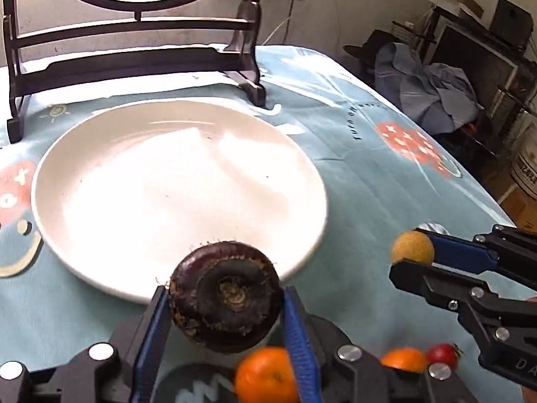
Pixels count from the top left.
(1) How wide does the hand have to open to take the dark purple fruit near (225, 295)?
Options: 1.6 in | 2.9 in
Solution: 1.6 in
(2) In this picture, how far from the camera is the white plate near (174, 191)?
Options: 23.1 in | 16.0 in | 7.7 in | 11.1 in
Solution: 11.1 in
